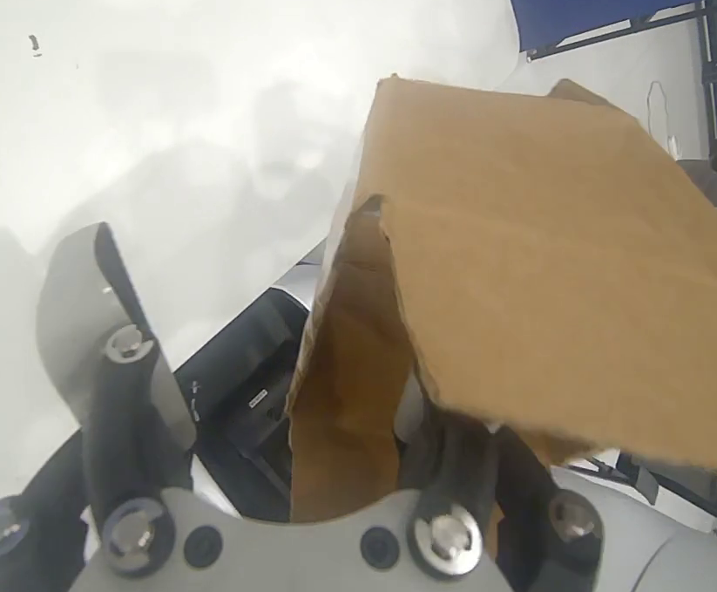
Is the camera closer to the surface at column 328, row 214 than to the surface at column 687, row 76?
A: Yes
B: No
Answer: A
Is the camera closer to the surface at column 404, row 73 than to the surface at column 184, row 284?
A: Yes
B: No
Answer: B
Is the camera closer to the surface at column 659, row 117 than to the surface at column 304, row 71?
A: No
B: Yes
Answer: A
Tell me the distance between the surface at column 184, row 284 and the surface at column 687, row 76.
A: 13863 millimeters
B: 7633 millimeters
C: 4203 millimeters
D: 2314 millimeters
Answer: C
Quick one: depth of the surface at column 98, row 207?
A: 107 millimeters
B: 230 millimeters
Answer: B
